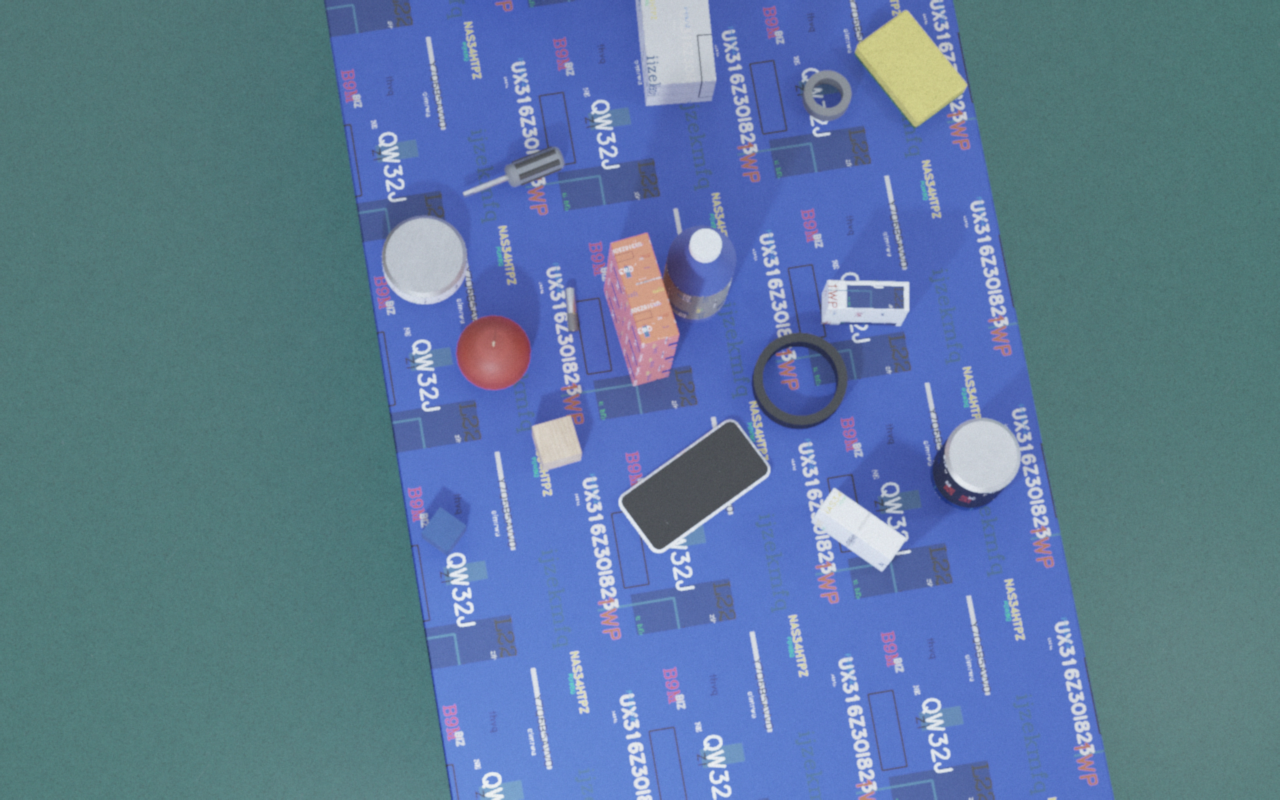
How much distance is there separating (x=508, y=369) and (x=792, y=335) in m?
0.290

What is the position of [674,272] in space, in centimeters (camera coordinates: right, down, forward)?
(3.3, -12.3, 296.5)

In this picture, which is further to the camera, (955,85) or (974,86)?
(974,86)

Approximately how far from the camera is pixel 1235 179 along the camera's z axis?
4.093 meters

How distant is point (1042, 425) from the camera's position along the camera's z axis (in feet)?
13.162

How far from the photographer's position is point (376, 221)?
10.169 ft

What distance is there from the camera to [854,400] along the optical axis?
308.4 centimetres

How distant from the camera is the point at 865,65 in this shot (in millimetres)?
3149

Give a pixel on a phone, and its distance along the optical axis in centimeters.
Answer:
(694, 486), 305.0 centimeters

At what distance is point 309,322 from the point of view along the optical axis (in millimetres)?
3995

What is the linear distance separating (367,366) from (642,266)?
3.735 ft

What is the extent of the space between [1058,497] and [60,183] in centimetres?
137.0

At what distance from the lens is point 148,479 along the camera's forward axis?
12.936 ft

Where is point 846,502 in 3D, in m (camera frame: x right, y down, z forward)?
(0.201, 0.100, 2.984)

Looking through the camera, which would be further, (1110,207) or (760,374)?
(1110,207)

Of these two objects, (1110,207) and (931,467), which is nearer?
(931,467)

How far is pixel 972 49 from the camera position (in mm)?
4114

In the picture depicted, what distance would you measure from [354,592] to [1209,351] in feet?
3.828
